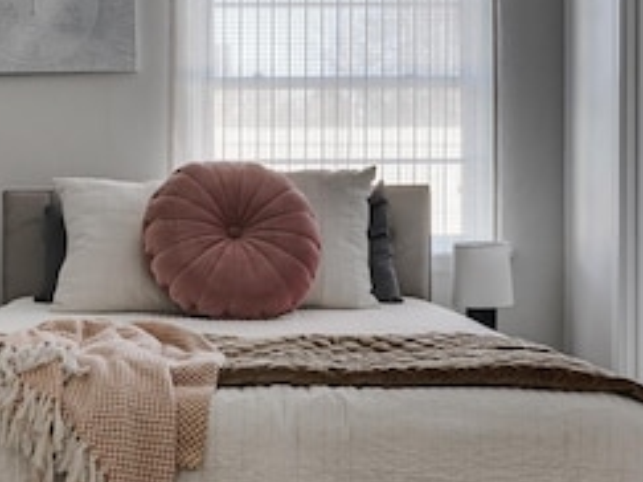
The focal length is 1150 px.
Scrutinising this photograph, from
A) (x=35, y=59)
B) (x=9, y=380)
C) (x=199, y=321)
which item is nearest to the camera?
(x=9, y=380)

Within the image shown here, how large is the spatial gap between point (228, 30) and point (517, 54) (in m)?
1.13

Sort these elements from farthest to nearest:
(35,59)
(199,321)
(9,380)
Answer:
1. (35,59)
2. (199,321)
3. (9,380)

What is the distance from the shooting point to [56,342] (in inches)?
80.7

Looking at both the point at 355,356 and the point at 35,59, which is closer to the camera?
the point at 355,356

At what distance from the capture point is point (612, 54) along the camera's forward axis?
13.2 feet

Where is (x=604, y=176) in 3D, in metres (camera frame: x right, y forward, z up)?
(0.98, 4.14, 0.23)

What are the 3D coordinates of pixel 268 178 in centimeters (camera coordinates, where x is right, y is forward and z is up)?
(-17, 366, 20)

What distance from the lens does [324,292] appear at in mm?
3634

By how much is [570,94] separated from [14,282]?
7.28ft

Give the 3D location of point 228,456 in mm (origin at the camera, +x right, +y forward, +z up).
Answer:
(-153, 1880, -351)

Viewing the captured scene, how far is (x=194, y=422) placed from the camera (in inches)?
73.6

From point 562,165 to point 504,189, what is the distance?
25cm

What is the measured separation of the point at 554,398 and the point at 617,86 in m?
2.22

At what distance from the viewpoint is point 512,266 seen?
4544 mm

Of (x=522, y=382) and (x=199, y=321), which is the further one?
(x=199, y=321)

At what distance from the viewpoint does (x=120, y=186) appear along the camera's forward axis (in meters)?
3.78

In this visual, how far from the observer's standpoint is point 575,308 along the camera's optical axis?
4.49m

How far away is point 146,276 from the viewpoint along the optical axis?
354 cm

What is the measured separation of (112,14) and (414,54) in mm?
1178

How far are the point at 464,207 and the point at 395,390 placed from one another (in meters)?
2.62

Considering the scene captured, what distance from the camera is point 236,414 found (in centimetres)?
191

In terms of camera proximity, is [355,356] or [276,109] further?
[276,109]
